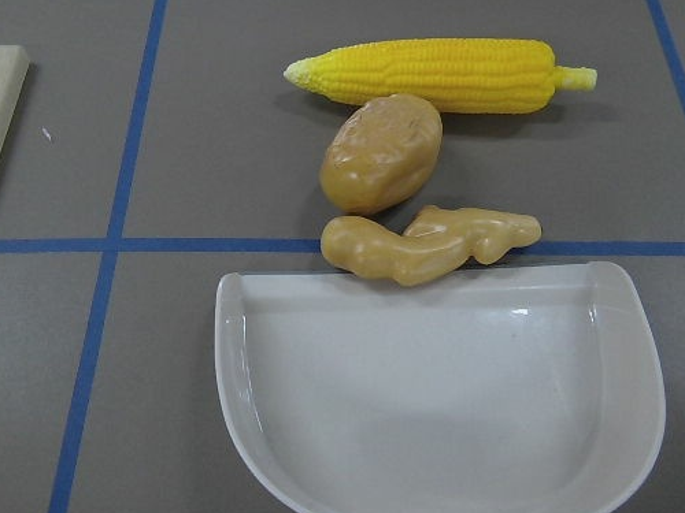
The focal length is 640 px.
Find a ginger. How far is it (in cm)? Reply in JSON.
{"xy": [441, 237], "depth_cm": 37.7}
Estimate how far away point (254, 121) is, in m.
0.461
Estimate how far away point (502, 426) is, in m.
0.348
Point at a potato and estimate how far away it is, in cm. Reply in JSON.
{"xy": [381, 158], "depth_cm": 37.5}
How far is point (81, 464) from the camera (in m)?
0.348
